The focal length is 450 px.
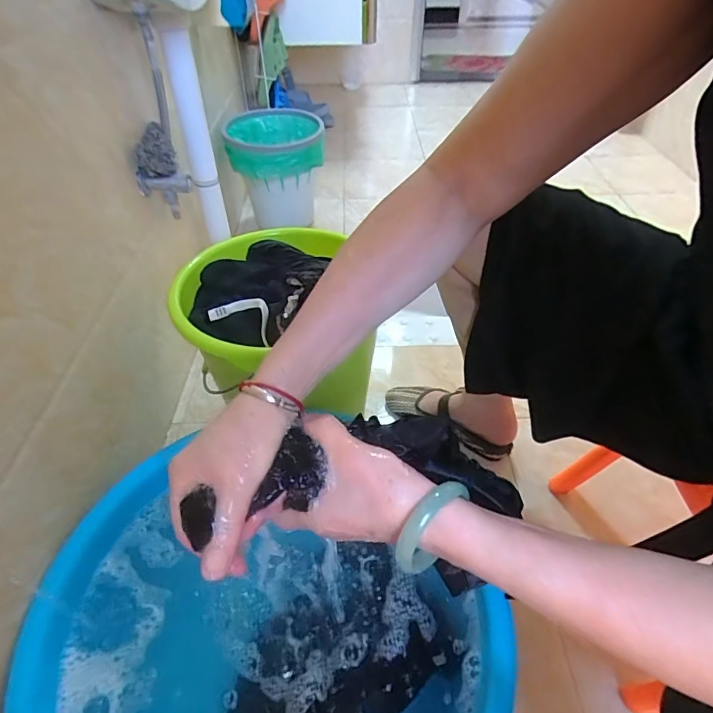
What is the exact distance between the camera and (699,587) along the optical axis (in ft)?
0.773

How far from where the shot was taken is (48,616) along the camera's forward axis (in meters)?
0.478

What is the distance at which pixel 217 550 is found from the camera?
28.3 centimetres

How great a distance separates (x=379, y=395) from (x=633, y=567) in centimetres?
66.9

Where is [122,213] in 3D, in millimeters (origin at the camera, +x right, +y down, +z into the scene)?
(-355, -217, 691)

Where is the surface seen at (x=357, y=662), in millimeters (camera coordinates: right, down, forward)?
(1, 316, 467)

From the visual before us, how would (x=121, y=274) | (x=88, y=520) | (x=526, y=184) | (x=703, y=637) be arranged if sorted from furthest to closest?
(x=121, y=274) > (x=88, y=520) > (x=526, y=184) > (x=703, y=637)

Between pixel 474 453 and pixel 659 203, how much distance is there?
45.14 inches

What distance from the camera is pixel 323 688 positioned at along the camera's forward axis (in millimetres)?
452

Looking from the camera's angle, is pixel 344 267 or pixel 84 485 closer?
pixel 344 267

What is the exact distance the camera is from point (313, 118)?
1291mm

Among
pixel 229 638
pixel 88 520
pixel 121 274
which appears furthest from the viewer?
pixel 121 274

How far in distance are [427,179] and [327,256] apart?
420mm

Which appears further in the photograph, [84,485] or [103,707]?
[84,485]

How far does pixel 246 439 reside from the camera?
303mm

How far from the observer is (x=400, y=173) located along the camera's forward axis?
66.08 inches

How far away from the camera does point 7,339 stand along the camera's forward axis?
0.461m

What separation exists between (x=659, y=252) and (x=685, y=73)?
0.221m

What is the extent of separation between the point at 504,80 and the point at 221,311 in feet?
1.489

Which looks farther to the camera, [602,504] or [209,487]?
[602,504]

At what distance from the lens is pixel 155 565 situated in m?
0.546

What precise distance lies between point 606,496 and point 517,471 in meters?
0.152

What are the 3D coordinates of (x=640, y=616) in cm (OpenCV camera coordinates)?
(14.6, 13.3, 23.1)
